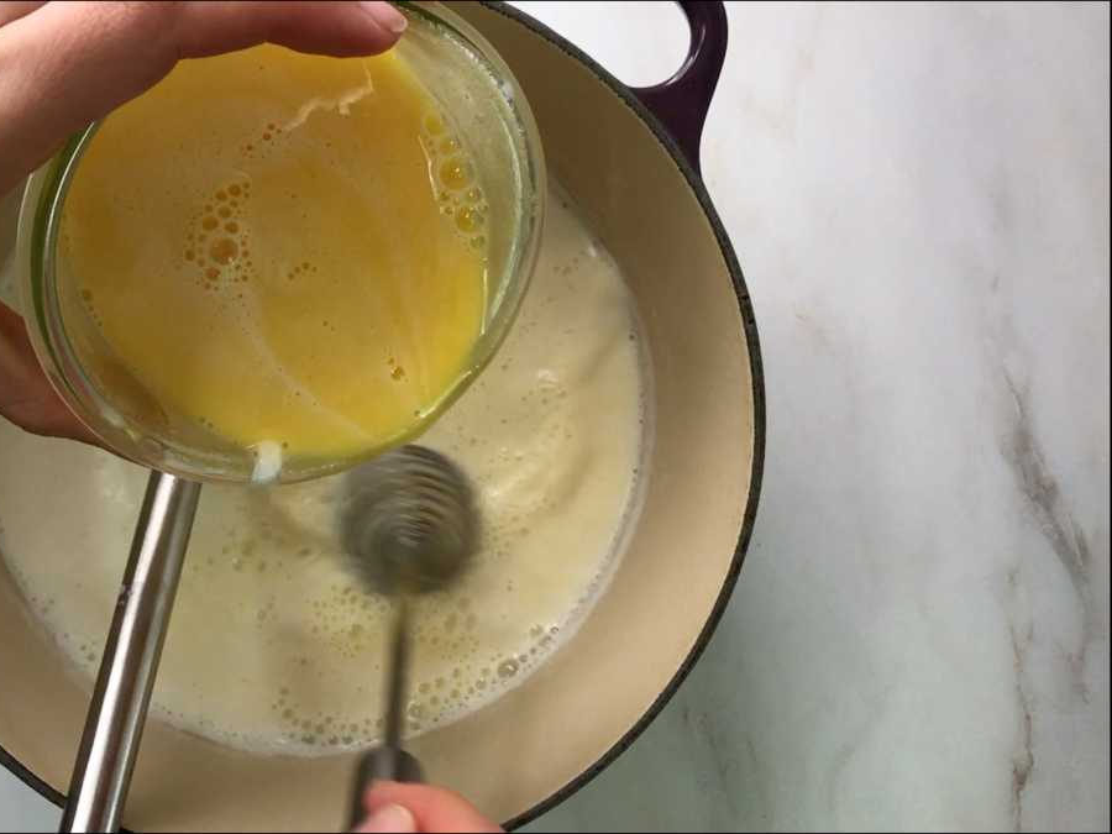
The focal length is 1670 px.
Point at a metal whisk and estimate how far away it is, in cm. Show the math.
Location: (405, 565)
Opposite edges: (355, 825), (414, 445)
Apparent size = √((414 − 355)² + (825 − 445)²) = 385 px
Real size ≈ 12.7 cm
Distance from the camera = focal length × real size ÷ apparent size = 1670 × 12.7 ÷ 385 = 55.1 cm
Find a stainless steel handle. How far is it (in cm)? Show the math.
Location: (132, 656)
Opposite edges: (88, 828), (177, 478)
Apparent size = √((177 − 88)² + (828 − 478)²) = 361 px
Real size ≈ 10.4 cm
Distance from the camera = focal length × real size ÷ apparent size = 1670 × 10.4 ÷ 361 = 48.1 cm
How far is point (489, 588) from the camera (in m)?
0.56
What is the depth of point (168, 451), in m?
0.45
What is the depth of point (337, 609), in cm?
55.9
